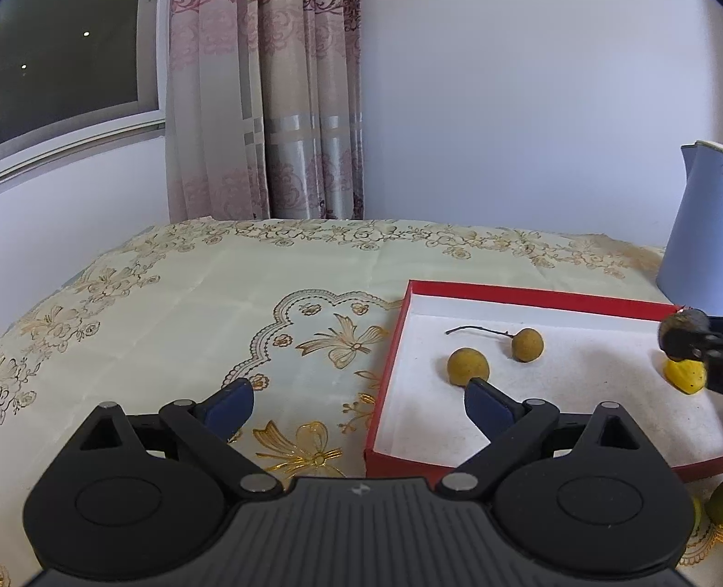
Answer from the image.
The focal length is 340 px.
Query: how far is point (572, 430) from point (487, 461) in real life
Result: 33 mm
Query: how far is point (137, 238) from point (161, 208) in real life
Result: 334 mm
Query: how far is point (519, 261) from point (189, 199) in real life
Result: 736 mm
